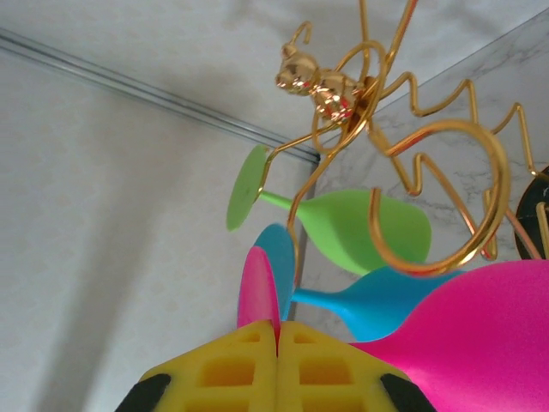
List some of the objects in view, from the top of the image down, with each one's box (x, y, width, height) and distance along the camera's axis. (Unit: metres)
green plastic wine glass: [226, 146, 205, 130]; 0.282 m
blue plastic wine glass: [293, 266, 169, 76]; 0.204 m

